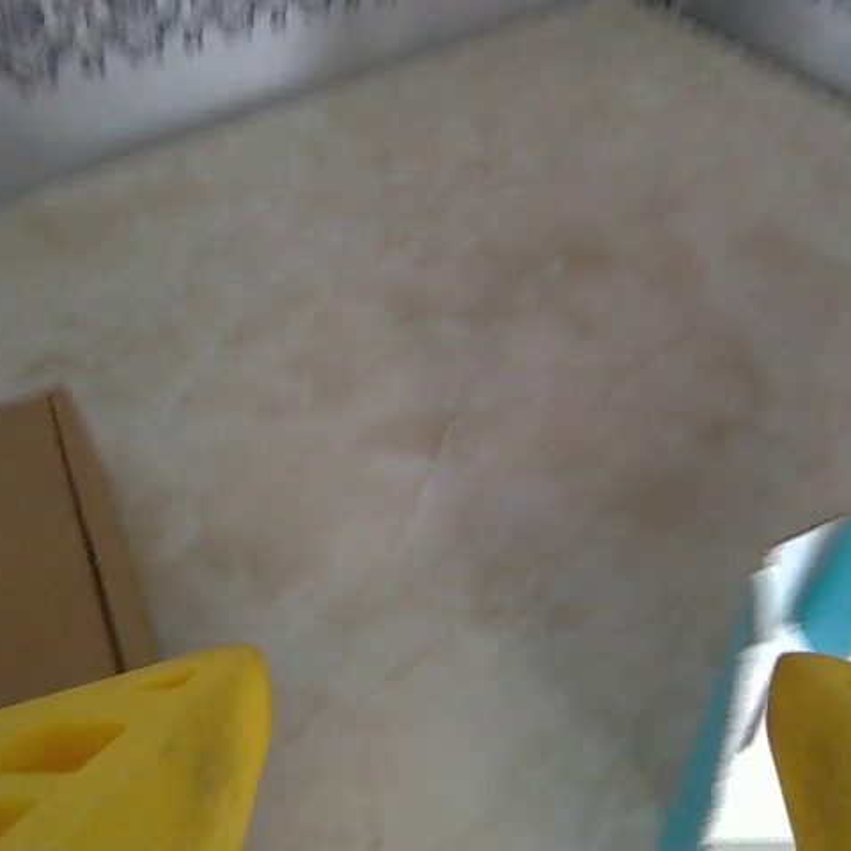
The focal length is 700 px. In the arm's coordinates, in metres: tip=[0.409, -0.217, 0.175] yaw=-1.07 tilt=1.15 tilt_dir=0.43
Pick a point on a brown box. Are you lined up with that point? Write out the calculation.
Brown box: pixel (52, 610)
Spot straight below the gripper: below the image
Error right in the image: about -0.115 m
Error up in the image: about 0.050 m
Image right, in the arm's axes = (cos(yaw), sin(yaw)) = (cos(-1.07), sin(-1.07)) = (0.480, -0.877)
Image up, in the arm's axes = (-sin(yaw), cos(yaw)) = (0.877, 0.480)
Move = error right * image right + error up * image up = -0.115 * (0.480, -0.877) + 0.050 * (0.877, 0.480) = (-0.011, 0.125) m
New position = tip + move = (0.409, -0.217) + (-0.011, 0.125) = (0.398, -0.092) m
Length of the move = sqrt((-0.011)^2 + 0.125^2) = 0.125 m
Lined up (within 0.02 m)? 0.125 >= 0.02, so no
